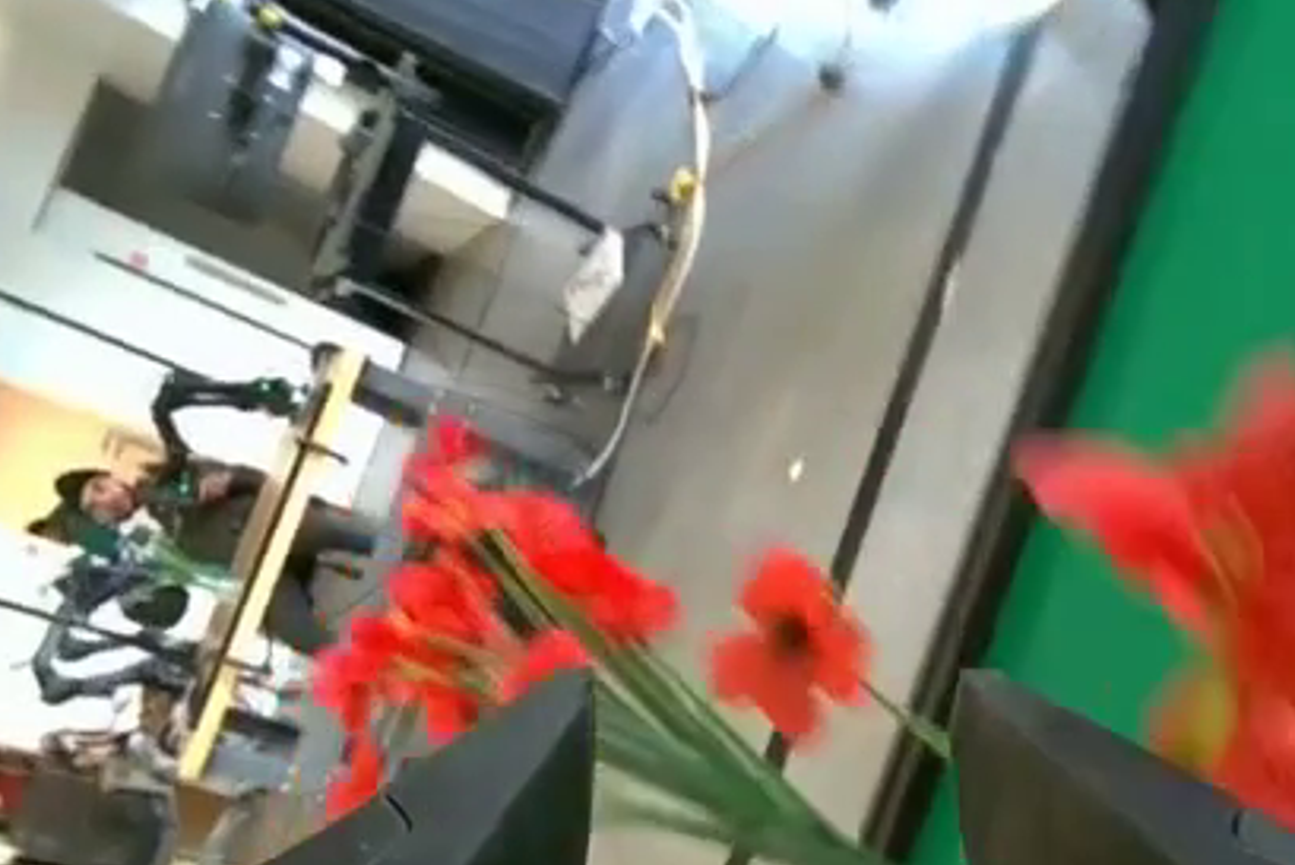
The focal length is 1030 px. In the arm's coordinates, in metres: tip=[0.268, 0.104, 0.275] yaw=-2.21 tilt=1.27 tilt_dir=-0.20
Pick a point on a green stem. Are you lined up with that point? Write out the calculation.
Green stem: at (720, 777)
Spot straight below the gripper: right of the image
Error right in the image ≈ -0.144 m
Error up in the image ≈ 0.088 m
Image right, in the arm's axes = (cos(yaw), sin(yaw)) = (cos(-2.21), sin(-2.21)) = (-0.597, -0.803)
Image up, in the arm's axes = (-sin(yaw), cos(yaw)) = (0.803, -0.597)
Move = error right * image right + error up * image up = -0.144 * (-0.597, -0.803) + 0.088 * (0.803, -0.597) = (0.157, 0.063) m
Goal = tip + move = (0.268, 0.104) + (0.157, 0.063) = (0.425, 0.167) m
Distance to move = sqrt(0.157^2 + 0.063^2) = 0.169 m
Lined up (within 0.02 m)? 0.169 >= 0.02, so no
